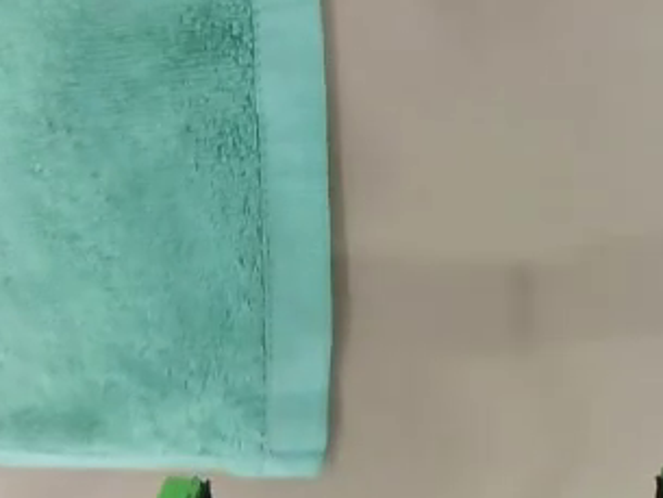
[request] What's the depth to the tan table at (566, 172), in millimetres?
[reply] 204
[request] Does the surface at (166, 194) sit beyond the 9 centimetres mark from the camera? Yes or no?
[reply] yes
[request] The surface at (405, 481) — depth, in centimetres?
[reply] 23.7
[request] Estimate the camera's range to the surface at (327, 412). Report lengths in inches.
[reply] 9.2
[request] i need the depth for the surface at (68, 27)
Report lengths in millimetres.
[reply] 213
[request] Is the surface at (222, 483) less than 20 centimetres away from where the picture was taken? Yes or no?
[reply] no
